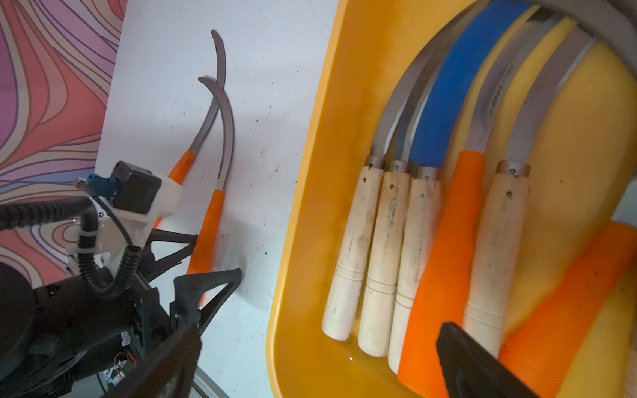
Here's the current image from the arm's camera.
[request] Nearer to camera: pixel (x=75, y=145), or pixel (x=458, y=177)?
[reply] Pixel (x=458, y=177).
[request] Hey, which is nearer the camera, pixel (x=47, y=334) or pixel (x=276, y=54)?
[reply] Pixel (x=47, y=334).
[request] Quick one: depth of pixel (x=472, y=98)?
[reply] 7.3 inches.
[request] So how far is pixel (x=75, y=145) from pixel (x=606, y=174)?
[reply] 31.7 inches.
